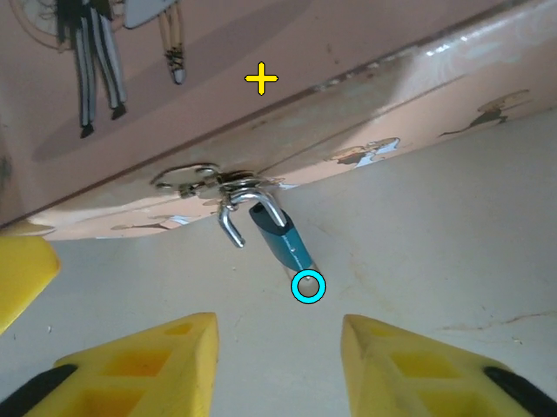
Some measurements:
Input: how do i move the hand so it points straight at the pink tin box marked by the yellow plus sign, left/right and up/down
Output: 5 mm to the left, then 64 mm up.
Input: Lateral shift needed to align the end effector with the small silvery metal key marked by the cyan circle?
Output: 13 mm to the right.
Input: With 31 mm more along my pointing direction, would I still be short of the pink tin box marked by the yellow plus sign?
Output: No.
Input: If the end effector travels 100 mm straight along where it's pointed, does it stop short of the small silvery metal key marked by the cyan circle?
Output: No.
